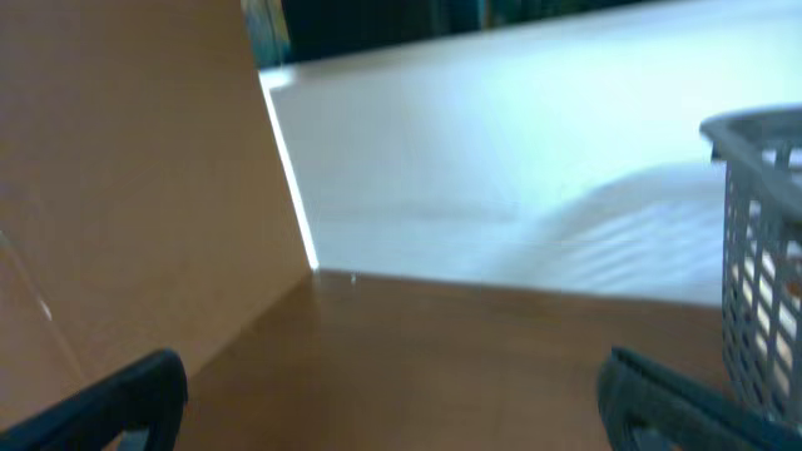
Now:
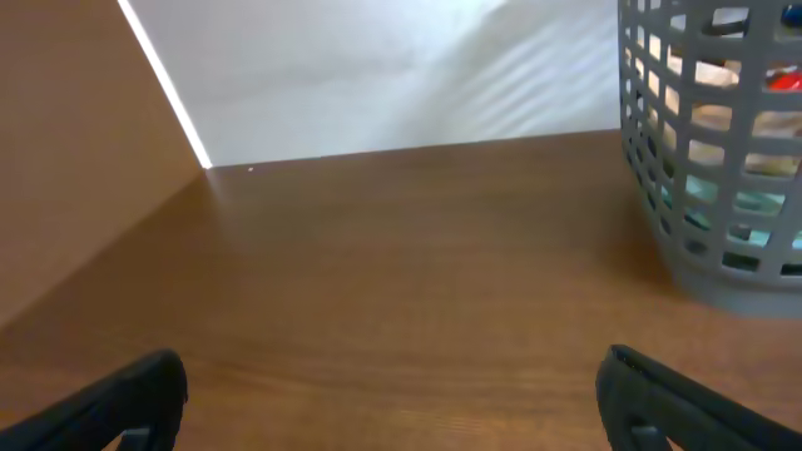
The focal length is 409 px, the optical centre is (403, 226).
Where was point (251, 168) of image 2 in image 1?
[354, 275]
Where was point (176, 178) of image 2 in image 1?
[289, 276]
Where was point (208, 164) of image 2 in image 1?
[315, 265]
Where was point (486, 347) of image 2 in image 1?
out of view
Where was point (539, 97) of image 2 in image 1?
[634, 264]
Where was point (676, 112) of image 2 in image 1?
[786, 391]
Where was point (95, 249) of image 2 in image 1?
[222, 340]
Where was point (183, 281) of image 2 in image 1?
[297, 395]
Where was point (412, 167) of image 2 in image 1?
[505, 309]
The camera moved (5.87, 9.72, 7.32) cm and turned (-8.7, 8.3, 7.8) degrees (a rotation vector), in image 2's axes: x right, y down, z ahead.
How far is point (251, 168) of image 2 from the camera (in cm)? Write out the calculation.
In image 1: (354, 275)
Lens distortion: small
With the camera's turn undone = (354, 275) rotated by (8.7, -8.3, -7.8) degrees = (296, 224)
Shift in y = 224 − 168 = 56 px
Pixels from centre = 224 − 226 = -2 px
Depth = (focal length × move down − pixels from centre × move ahead) / shift = (409 × 9.72 − (-2) × 7.32) / 56 = (3975.48 − (-14.64)) / 56 = 3990.12 / 56 = 71.3 cm
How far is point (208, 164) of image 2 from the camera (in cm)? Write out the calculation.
In image 1: (315, 265)
Lens distortion: small
With the camera's turn undone = (315, 265) rotated by (8.7, -8.3, -7.8) degrees = (253, 219)
Shift in y = 219 − 164 = 55 px
Pixels from centre = 219 − 226 = -7 px
Depth = (focal length × move down − pixels from centre × move ahead) / shift = (409 × 9.72 − (-7) × 7.32) / 55 = (3975.48 − (-51.24)) / 55 = 4026.72 / 55 = 73.2 cm
